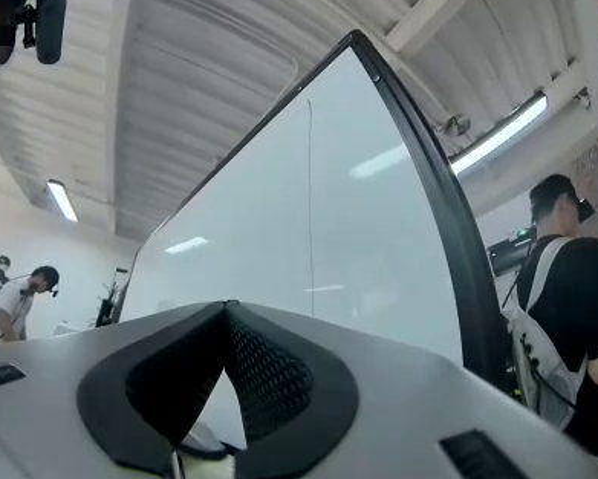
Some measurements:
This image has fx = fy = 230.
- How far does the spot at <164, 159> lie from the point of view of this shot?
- Around 210 cm.
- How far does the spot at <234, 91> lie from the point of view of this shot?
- Around 147 cm.
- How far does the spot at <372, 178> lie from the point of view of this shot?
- Around 21 cm.
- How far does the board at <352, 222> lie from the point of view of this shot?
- Around 22 cm.
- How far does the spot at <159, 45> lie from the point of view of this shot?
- Around 99 cm.
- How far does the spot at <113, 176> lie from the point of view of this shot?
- Around 200 cm.
